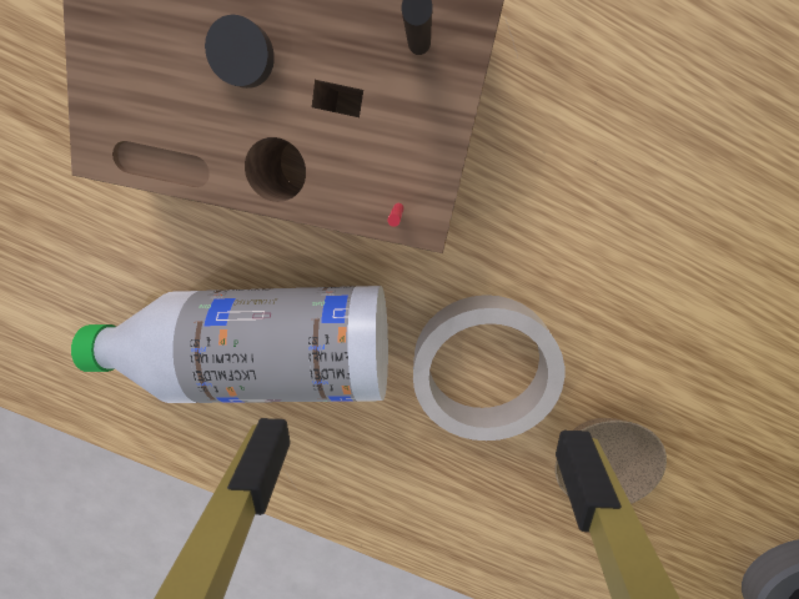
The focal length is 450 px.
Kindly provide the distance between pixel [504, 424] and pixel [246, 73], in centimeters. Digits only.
25.2
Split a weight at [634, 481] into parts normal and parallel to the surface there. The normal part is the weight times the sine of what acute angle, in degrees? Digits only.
31
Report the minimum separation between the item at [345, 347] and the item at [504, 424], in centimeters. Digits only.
1.7
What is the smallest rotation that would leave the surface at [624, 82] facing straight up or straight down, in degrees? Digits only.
0
